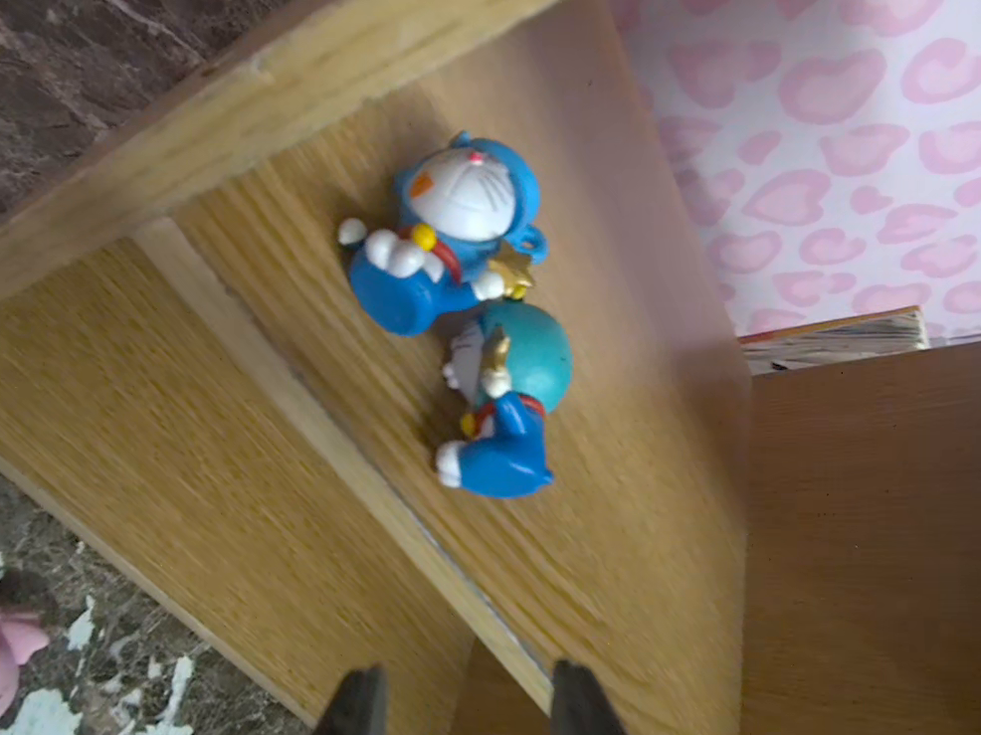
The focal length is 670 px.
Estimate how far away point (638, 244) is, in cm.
29.3
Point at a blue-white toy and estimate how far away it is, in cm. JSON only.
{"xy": [425, 270], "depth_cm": 13.2}
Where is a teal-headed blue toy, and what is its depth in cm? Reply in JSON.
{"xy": [510, 357], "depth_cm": 14.2}
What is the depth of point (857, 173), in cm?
58.9
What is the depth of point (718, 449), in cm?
33.7
